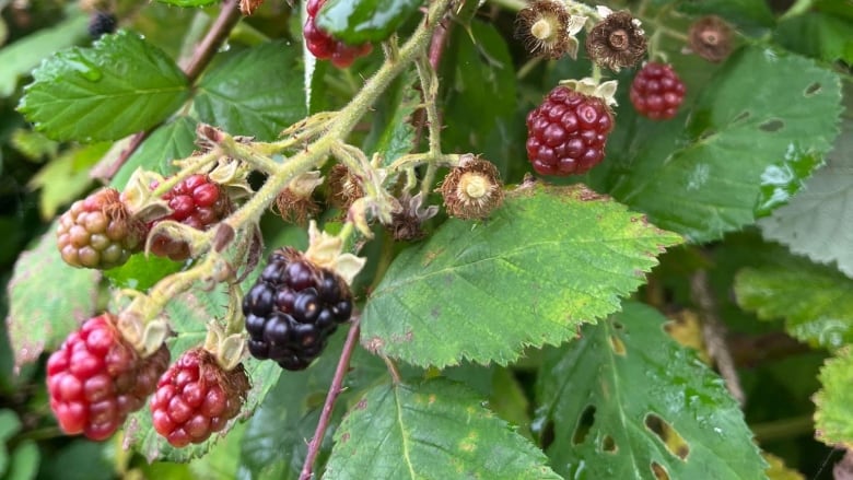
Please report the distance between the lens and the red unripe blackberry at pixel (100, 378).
Close to 18.2 centimetres.
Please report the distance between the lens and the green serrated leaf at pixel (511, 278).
Close to 21.9 centimetres.
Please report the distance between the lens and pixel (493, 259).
Close to 22.2 centimetres.
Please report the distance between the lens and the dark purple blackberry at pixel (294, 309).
Close to 18.7 centimetres.
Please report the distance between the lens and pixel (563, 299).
Close to 21.4 centimetres.
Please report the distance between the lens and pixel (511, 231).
Close to 22.4 centimetres.
